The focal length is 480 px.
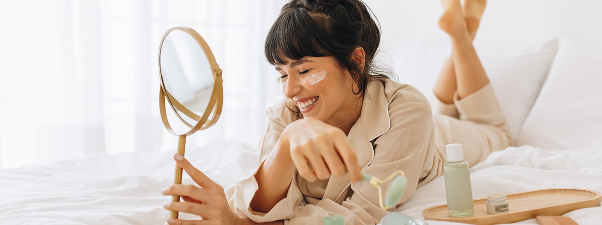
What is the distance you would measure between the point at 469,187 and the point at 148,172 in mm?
1026

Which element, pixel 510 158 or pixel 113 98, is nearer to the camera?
pixel 510 158

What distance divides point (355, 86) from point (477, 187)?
393mm

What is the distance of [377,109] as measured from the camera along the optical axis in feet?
4.01

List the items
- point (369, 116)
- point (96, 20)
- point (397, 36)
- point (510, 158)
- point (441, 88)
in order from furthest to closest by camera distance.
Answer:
point (397, 36), point (96, 20), point (441, 88), point (510, 158), point (369, 116)

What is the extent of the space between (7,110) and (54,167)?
1018 mm

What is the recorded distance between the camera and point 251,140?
3283mm

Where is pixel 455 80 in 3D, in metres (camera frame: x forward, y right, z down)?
(2.04, 0.65, -0.14)

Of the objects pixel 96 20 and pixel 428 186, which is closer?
pixel 428 186

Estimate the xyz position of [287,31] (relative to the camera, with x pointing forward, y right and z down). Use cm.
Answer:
(112, -3, -19)

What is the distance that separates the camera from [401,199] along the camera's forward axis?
1100 mm

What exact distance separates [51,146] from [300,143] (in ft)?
7.05

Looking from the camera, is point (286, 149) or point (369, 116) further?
point (369, 116)

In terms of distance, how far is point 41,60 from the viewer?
237 cm

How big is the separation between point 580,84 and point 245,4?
2.09m

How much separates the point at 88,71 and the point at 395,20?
5.79ft

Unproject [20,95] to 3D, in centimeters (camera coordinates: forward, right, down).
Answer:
(233, -136, -8)

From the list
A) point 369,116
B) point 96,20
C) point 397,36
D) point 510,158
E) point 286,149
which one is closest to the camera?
point 286,149

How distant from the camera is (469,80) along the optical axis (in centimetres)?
191

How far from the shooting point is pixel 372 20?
4.22ft

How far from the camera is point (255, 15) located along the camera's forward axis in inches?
129

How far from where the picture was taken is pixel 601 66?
5.70 feet

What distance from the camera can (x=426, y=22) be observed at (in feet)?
8.94
